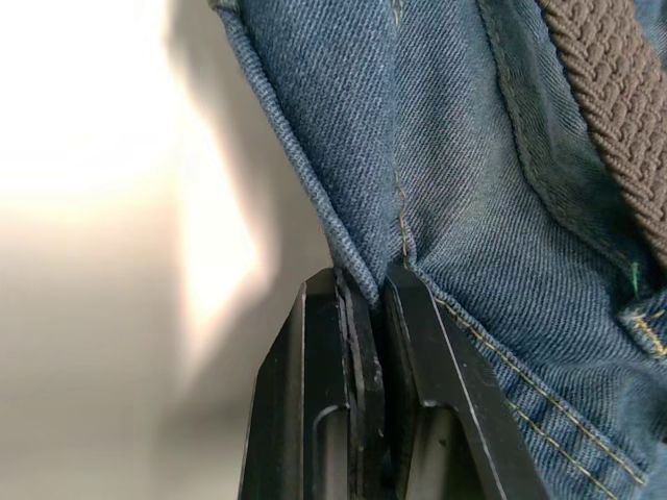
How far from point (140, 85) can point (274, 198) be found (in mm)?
36

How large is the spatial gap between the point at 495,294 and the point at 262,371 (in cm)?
6.1

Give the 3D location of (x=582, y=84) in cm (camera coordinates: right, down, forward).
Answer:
(5.8, -3.6, 9.1)

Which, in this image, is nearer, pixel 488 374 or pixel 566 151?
pixel 488 374

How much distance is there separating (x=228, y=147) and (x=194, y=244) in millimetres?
23

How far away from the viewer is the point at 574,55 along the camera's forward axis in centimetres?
9.1

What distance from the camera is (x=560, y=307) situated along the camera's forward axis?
0.095 meters

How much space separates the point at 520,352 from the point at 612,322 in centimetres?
2.3

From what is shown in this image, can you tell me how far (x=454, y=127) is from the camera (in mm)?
100

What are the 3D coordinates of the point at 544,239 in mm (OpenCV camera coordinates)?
(55, -1, 103)

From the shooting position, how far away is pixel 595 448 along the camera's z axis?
3.61 inches

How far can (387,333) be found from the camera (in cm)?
7.1

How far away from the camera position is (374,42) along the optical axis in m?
0.074

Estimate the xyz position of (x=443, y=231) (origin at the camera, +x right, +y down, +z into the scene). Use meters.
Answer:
(0.028, -0.003, 0.100)

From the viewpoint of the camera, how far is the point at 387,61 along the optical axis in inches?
2.99

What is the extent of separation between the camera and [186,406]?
86 mm

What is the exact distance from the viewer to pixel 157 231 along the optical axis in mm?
85

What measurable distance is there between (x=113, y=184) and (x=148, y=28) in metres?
0.033

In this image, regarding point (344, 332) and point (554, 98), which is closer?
point (344, 332)
